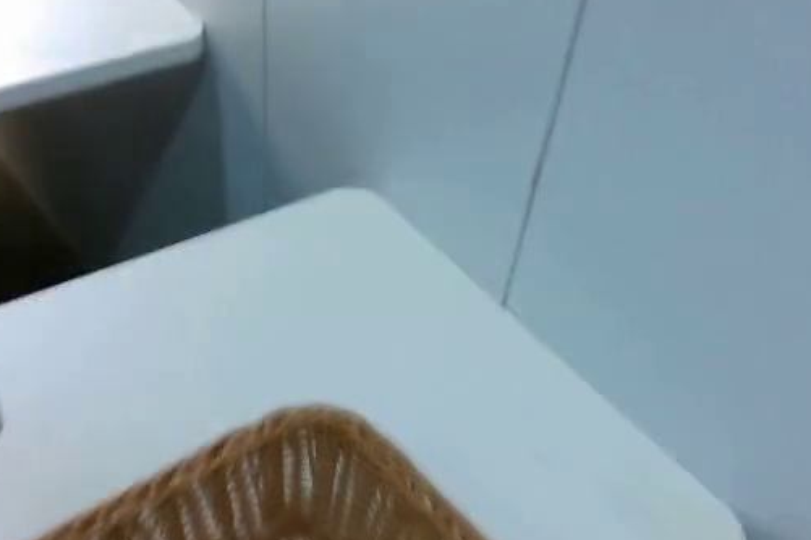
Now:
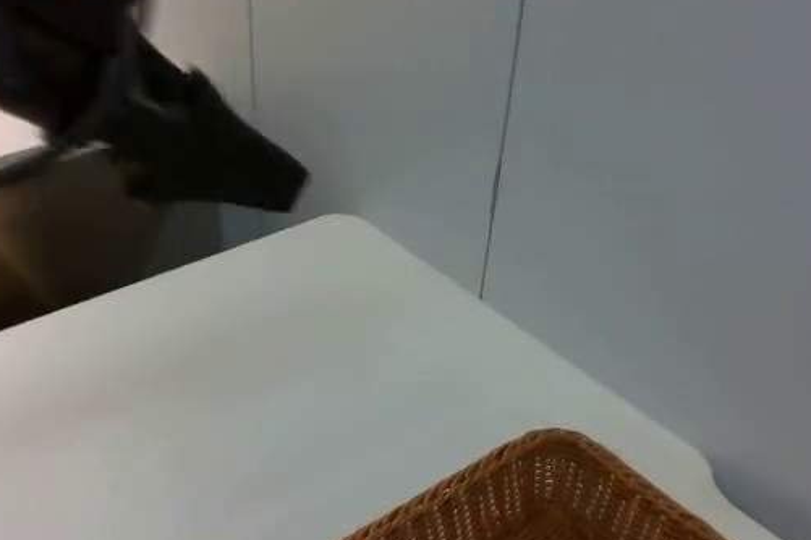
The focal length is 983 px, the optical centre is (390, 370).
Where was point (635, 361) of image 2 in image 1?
[672, 401]
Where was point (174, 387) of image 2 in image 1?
[154, 394]
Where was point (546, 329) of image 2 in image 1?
[574, 346]
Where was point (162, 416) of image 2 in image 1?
[138, 431]
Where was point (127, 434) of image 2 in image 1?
[97, 452]
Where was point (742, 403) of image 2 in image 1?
[790, 472]
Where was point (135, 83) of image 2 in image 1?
moved
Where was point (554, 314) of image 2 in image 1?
[585, 332]
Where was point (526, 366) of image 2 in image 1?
[549, 388]
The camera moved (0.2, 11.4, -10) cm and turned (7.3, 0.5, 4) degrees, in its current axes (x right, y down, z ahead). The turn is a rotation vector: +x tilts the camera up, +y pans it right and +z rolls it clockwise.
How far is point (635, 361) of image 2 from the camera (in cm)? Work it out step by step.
In image 1: (672, 401)
Lens distortion: small
Corrected for the turn = (672, 401) rotated by (-7.3, -0.5, -4) degrees = (672, 507)
Parallax in y = 507 - 361 = 146 px
Pixels from centre = 507 - 370 = 137 px
Depth = (focal length · move down - pixels from centre · move ahead) / parallax = (983 · 11.4 - 137 · (-10)) / 146 = (11206.2 - (-1370)) / 146 = 12576.2 / 146 = 86.1 cm
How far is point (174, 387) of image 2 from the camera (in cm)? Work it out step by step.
In image 1: (154, 394)
Lens distortion: small
Corrected for the turn = (154, 394) rotated by (-7.3, -0.5, -4) degrees = (149, 538)
Parallax in y = 538 - 387 = 151 px
Pixels from centre = 538 - 370 = 168 px
Depth = (focal length · move down - pixels from centre · move ahead) / parallax = (983 · 11.4 - 168 · (-10)) / 151 = (11206.2 - (-1680)) / 151 = 12886.2 / 151 = 85.3 cm
